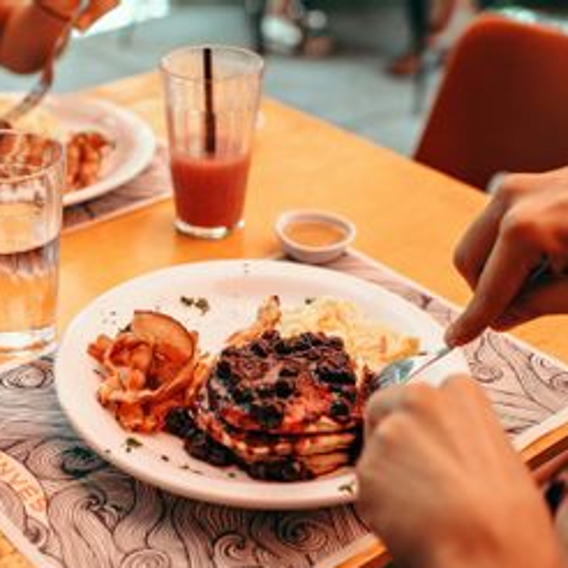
Input: From end to end, how long is the white plate at (213,331)?
A: 10.1 inches
B: 73.3 inches
C: 37.9 inches
D: 19.6 inches
Output: A
Input: For this image, determine the depth of the small glass cup at (8,232).
A: 76.8 inches
B: 41.2 inches
C: 22.1 inches
Output: B
Input: Which sits in front relative to the camera, the second white plate at (77,121) or the white plate at (213,331)?
A: the second white plate
B: the white plate
Output: B
